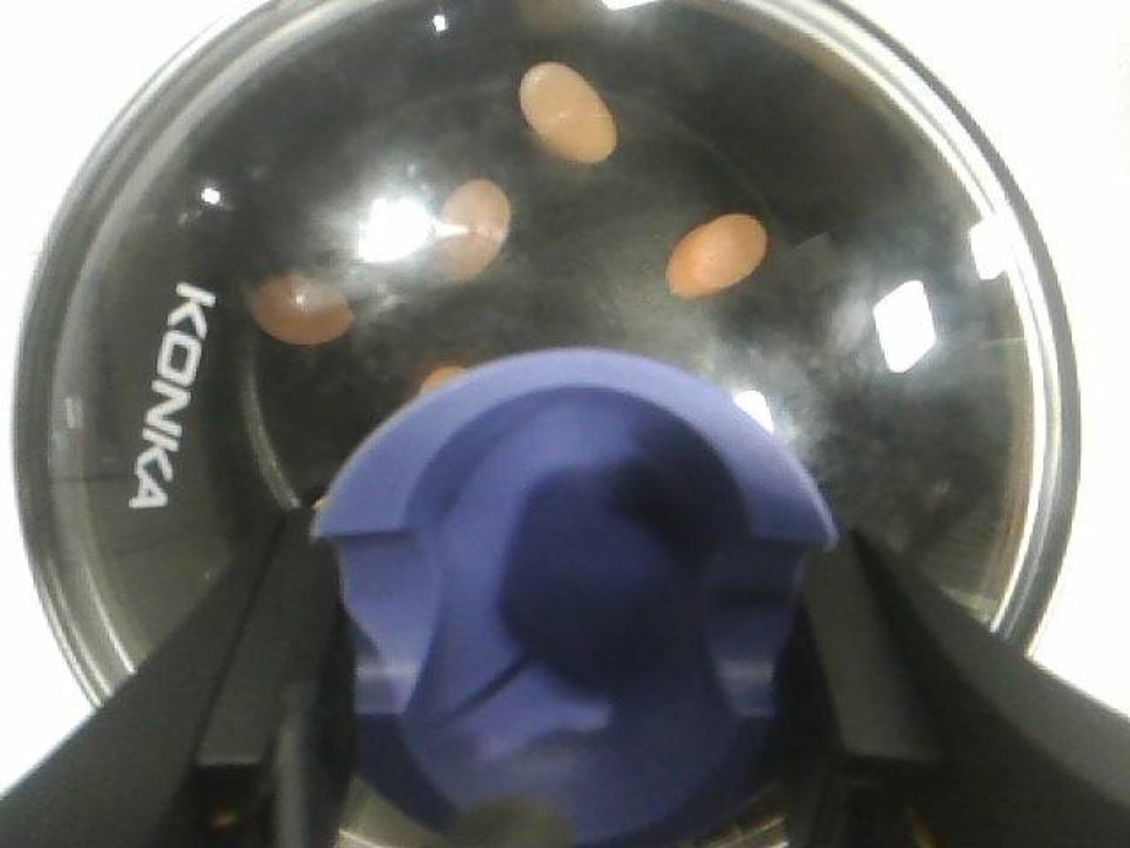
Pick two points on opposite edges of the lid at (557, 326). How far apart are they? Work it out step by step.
Actual span: about 17.4 cm
Endpoints: (24, 359), (1058, 296)
Span in pixels = sqrt((1058 - 24)^2 + (359 - 296)^2) = 1036 px
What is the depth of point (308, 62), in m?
0.159
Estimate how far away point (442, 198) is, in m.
0.220
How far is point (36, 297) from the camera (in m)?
0.137
